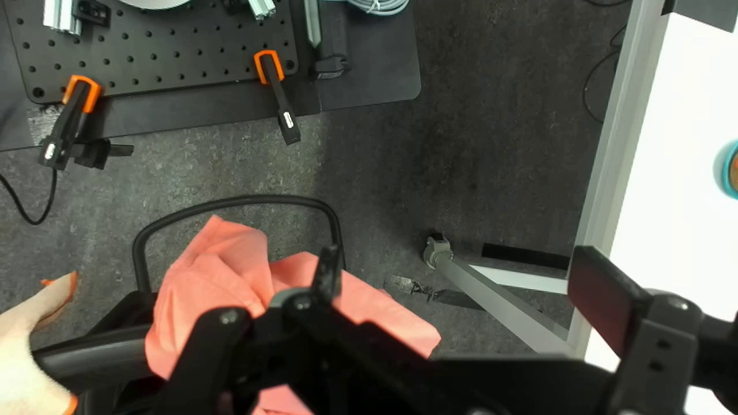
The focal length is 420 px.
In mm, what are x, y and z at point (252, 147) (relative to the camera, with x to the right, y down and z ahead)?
(-348, -178, 1247)

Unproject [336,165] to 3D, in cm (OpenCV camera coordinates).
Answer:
(-10.4, -13.0, 129.6)

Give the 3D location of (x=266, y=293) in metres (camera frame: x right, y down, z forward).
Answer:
(-0.086, 0.071, 0.351)

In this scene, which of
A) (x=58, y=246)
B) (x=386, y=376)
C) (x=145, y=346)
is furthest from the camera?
(x=58, y=246)

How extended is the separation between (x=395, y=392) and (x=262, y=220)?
125.8 centimetres

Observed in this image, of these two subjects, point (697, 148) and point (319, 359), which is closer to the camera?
point (319, 359)

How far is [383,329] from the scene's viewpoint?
9.6cm

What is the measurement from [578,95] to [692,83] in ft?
2.99

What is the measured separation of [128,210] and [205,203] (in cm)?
21.0

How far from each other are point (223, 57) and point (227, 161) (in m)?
0.78

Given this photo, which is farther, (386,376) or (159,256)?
(159,256)

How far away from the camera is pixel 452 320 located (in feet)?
4.72

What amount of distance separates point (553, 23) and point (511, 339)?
1069 mm

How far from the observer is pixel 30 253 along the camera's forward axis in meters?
1.19

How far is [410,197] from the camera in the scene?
1351mm

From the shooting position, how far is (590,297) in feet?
0.47

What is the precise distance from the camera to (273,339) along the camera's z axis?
110 mm

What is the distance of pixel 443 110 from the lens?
1329mm

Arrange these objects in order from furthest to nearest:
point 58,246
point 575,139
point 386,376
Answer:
point 575,139 → point 58,246 → point 386,376

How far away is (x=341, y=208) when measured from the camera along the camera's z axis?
131.8 cm

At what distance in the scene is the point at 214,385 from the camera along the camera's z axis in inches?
3.32

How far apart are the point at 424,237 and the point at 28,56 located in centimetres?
110.0
